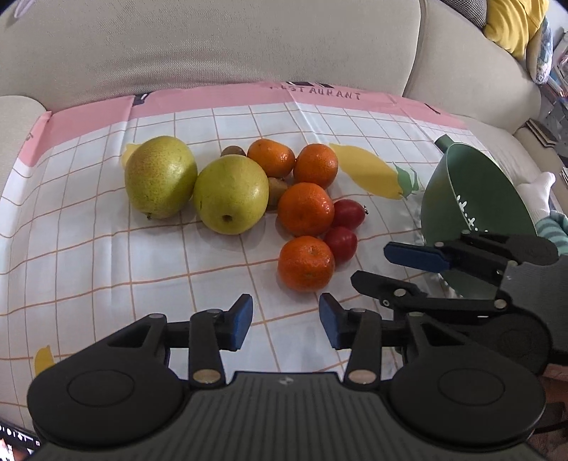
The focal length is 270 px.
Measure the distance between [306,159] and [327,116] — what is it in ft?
0.503

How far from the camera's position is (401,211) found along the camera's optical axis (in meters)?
0.285

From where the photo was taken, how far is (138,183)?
0.589 feet

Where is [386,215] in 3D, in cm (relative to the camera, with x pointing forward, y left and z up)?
(27.5, -11.0, 2.3)

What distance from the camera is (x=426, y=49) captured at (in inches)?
17.14

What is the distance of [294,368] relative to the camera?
18.5 cm

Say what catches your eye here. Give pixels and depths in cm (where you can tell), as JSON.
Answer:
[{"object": "tilted green colander", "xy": [472, 198], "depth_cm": 31.6}, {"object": "yellow cushion", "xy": [511, 25]}, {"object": "backrest", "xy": [231, 46], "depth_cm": 34.5}, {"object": "checked cloth", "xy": [106, 248], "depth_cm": 19.4}]

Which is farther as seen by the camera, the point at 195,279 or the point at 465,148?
the point at 465,148

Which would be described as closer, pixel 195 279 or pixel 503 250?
pixel 503 250

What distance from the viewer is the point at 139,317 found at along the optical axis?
0.576 ft

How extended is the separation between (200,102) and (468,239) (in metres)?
0.352

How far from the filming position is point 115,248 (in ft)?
0.642

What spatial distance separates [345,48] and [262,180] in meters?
0.390

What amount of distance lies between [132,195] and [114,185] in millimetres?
66

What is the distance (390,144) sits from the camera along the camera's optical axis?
35.0cm

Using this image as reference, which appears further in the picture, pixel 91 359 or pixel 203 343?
pixel 203 343

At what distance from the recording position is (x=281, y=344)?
19.3cm

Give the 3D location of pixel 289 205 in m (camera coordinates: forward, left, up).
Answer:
(0.218, -0.003, 0.026)
